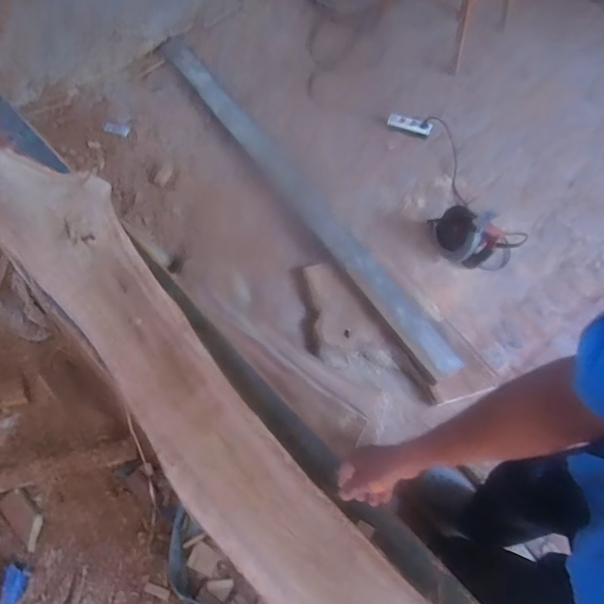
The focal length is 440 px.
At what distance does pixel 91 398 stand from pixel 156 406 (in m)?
0.779

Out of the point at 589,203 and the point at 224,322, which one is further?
the point at 589,203

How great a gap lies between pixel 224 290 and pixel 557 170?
4.699 feet

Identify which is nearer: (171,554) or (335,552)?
(335,552)

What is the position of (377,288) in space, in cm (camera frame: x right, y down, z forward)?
(25.8, -4.5, 153.4)

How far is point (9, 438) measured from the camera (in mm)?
1274

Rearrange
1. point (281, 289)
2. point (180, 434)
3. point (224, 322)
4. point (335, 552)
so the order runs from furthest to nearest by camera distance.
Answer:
1. point (281, 289)
2. point (224, 322)
3. point (180, 434)
4. point (335, 552)

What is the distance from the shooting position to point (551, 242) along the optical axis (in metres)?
1.716

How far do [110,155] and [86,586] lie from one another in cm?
169.5

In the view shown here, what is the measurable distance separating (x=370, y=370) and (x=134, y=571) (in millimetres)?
907

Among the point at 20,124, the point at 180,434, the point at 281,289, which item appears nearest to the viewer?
the point at 180,434

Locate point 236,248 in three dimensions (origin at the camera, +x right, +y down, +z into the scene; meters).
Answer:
(-0.246, -0.200, 1.680)

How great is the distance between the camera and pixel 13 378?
54.59 inches

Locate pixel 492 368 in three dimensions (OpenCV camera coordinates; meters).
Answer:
(0.622, 0.221, 1.457)

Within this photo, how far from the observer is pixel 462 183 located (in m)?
1.850

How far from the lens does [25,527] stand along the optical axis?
115.1 centimetres

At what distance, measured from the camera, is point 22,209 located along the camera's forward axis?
2.975 feet

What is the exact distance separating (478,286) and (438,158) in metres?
0.620

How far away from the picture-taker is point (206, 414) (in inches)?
29.25

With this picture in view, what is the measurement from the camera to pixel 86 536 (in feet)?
3.762

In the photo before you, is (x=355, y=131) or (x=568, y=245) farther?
(x=355, y=131)

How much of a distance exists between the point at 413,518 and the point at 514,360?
64.9 centimetres

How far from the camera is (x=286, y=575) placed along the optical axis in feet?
2.115
